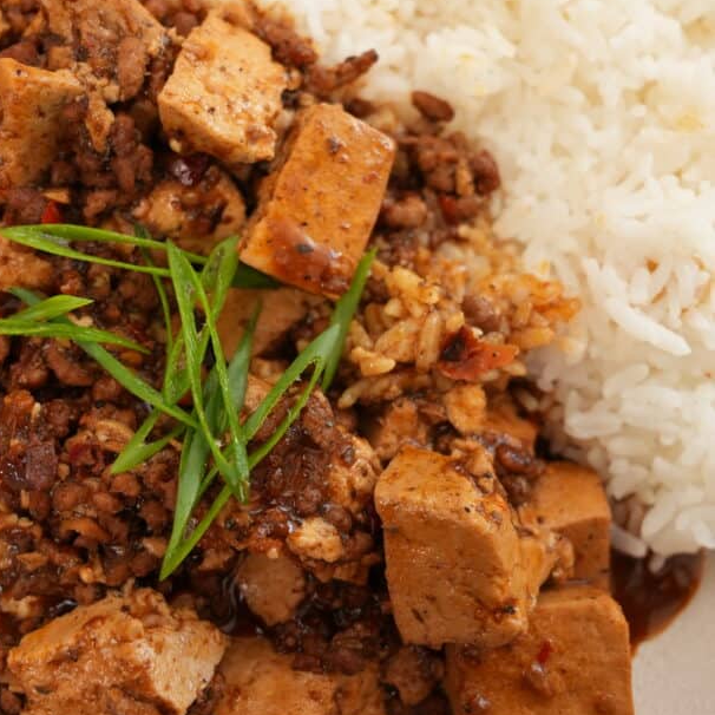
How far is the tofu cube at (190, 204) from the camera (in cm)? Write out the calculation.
Endpoints: (134, 210), (245, 210)
True span ≈ 2.3 cm
Span in the image = 245 - 134 = 111 px
Focal length ≈ 960 px
Distance = focal length × true span / span in the image = 960 × 2.3 / 111 = 19.9 cm
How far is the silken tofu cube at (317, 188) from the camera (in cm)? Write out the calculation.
Endpoints: (363, 121), (282, 284)
True span ≈ 3.6 cm
Span in the image = √((363 - 282)² + (284 - 121)²) = 182 px
Distance = focal length × true span / span in the image = 960 × 3.6 / 182 = 19.0 cm
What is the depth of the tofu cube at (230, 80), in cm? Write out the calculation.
Endpoints: (254, 34), (199, 152)
True span ≈ 2.6 cm
Span in the image = √((254 - 199)² + (152 - 34)²) = 130 px
Distance = focal length × true span / span in the image = 960 × 2.6 / 130 = 19.2 cm
